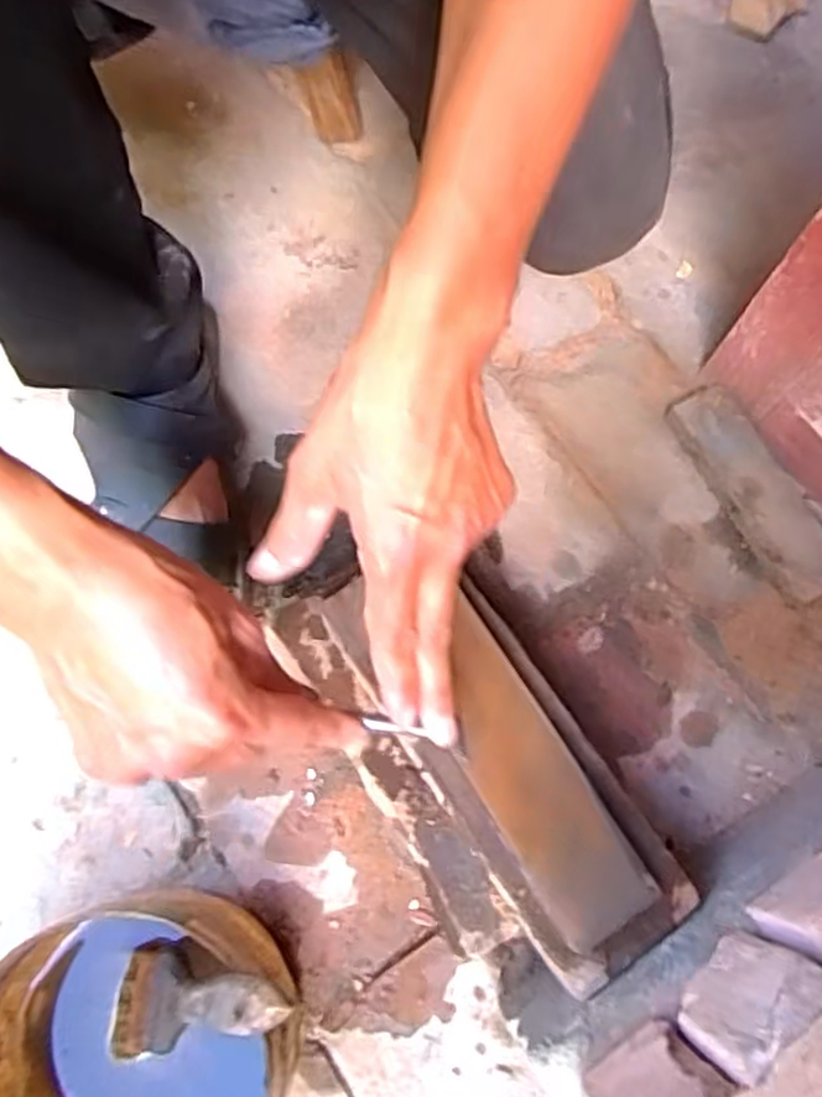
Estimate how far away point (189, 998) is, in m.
0.390
